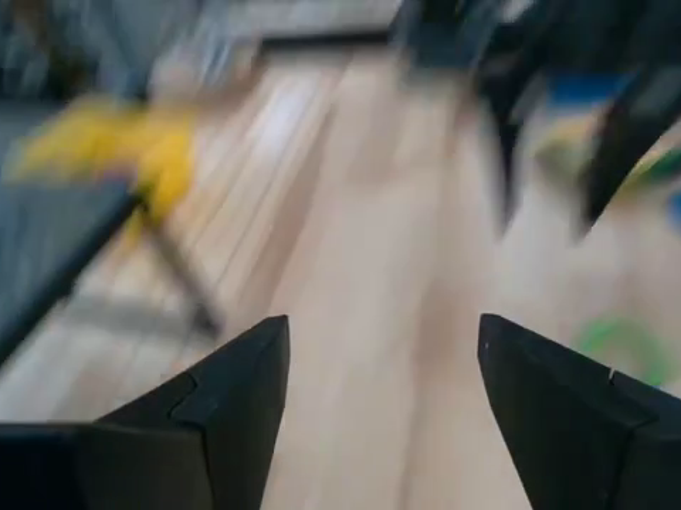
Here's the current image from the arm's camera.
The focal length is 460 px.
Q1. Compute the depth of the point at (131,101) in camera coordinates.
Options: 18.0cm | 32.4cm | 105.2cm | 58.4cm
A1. 58.4cm

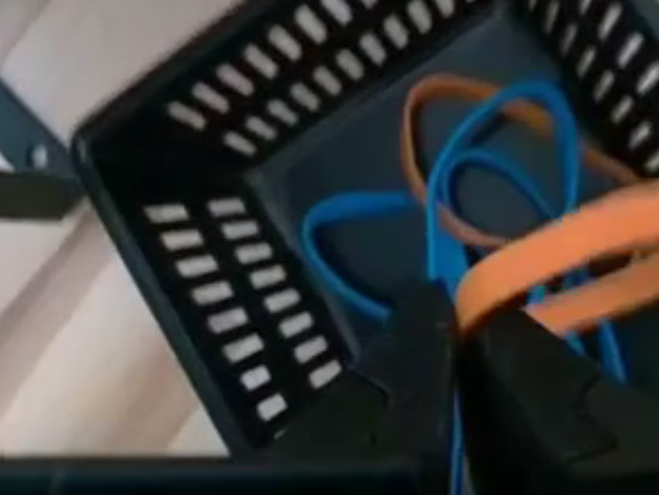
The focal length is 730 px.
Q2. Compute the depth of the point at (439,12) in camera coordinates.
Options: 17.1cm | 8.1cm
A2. 17.1cm

